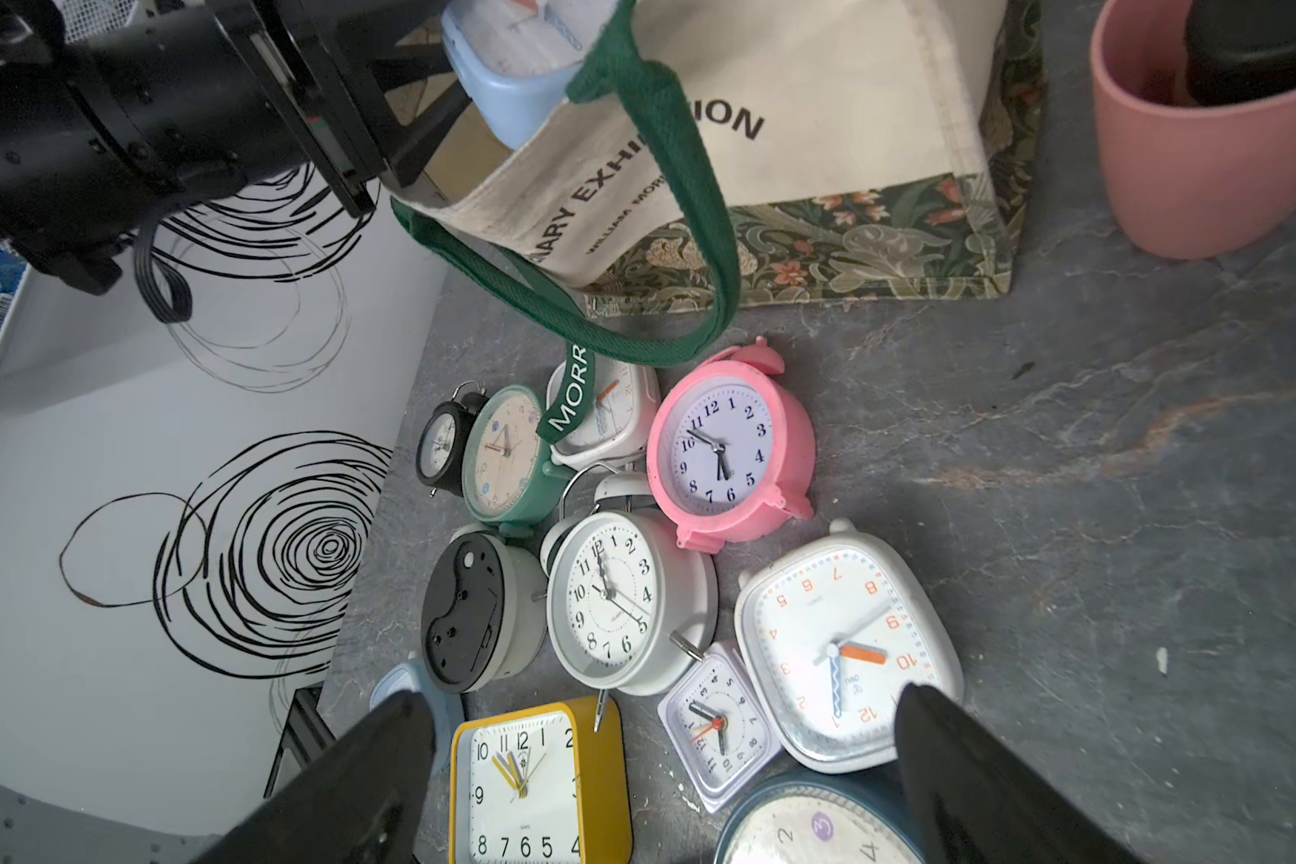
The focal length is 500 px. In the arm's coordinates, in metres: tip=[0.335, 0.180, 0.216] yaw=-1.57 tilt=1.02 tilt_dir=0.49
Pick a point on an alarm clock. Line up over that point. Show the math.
Alarm clock: pixel (843, 632)
Going straight down, the gripper lands at: (903, 678)
Gap right in the image ≈ -0.024 m
Gap up in the image ≈ 0.018 m
Image right, in the arm's axes = (cos(yaw), sin(yaw)) = (cos(-1.57), sin(-1.57)) = (0.001, -1.000)
Image up, in the arm's axes = (-sin(yaw), cos(yaw)) = (1.000, 0.001)
Move = gap right · image right + gap up · image up = -0.024 · (0.001, -1.000) + 0.018 · (1.000, 0.001) = (0.018, 0.024) m
New position = tip + move = (0.335, 0.180) + (0.018, 0.024) = (0.353, 0.204) m
Length of the move = √(0.018² + 0.024²) = 0.030 m
Lined up already (within 0.02 m)? 0.030 ≥ 0.02, so no
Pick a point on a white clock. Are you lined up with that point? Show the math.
White clock: pixel (630, 586)
Going straight down, the gripper lands at: (903, 678)
Gap right in the image ≈ -0.156 m
Gap up in the image ≈ 0.045 m
Image right, in the arm's axes = (cos(yaw), sin(yaw)) = (cos(-1.57), sin(-1.57)) = (0.001, -1.000)
Image up, in the arm's axes = (-sin(yaw), cos(yaw)) = (1.000, 0.001)
Move = gap right · image right + gap up · image up = -0.156 · (0.001, -1.000) + 0.045 · (1.000, 0.001) = (0.045, 0.156) m
New position = tip + move = (0.335, 0.180) + (0.045, 0.156) = (0.380, 0.336) m
Length of the move = √(0.045² + 0.156²) = 0.162 m
Lined up (within 0.02 m)? 0.162 ≥ 0.02, so no
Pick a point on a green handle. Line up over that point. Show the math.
Green handle: pixel (630, 77)
Going straight down, the gripper lands at: (903, 678)
Gap right in the image ≈ -0.008 m
Gap up in the image ≈ 0.165 m
Image right, in the arm's axes = (cos(yaw), sin(yaw)) = (cos(-1.57), sin(-1.57)) = (0.001, -1.000)
Image up, in the arm's axes = (-sin(yaw), cos(yaw)) = (1.000, 0.001)
Move = gap right · image right + gap up · image up = -0.008 · (0.001, -1.000) + 0.165 · (1.000, 0.001) = (0.165, 0.008) m
New position = tip + move = (0.335, 0.180) + (0.165, 0.008) = (0.500, 0.188) m
Length of the move = √(0.165² + 0.008²) = 0.165 m
Lined up already (within 0.02 m)? 0.165 ≥ 0.02, so no
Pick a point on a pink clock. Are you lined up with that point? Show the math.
Pink clock: pixel (729, 438)
Going straight down, the gripper lands at: (903, 678)
Gap right in the image ≈ -0.085 m
Gap up in the image ≈ 0.127 m
Image right, in the arm's axes = (cos(yaw), sin(yaw)) = (cos(-1.57), sin(-1.57)) = (0.001, -1.000)
Image up, in the arm's axes = (-sin(yaw), cos(yaw)) = (1.000, 0.001)
Move = gap right · image right + gap up · image up = -0.085 · (0.001, -1.000) + 0.127 · (1.000, 0.001) = (0.127, 0.085) m
New position = tip + move = (0.335, 0.180) + (0.127, 0.085) = (0.462, 0.265) m
Length of the move = √(0.127² + 0.085²) = 0.153 m
Lined up (within 0.02 m)? 0.153 ≥ 0.02, so no
